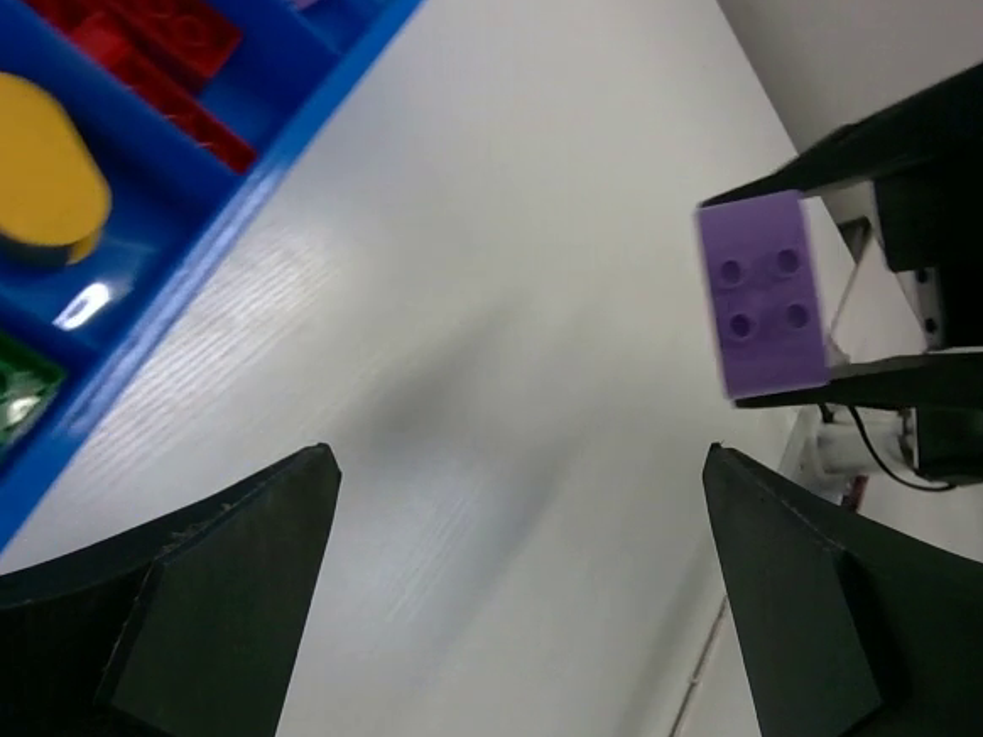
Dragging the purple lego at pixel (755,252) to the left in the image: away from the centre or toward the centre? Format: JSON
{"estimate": "toward the centre"}
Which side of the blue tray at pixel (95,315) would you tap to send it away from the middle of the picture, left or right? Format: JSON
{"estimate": "right"}
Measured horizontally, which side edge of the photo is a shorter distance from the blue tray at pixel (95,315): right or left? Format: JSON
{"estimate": "left"}
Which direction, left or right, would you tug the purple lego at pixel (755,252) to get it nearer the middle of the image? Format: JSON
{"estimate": "left"}
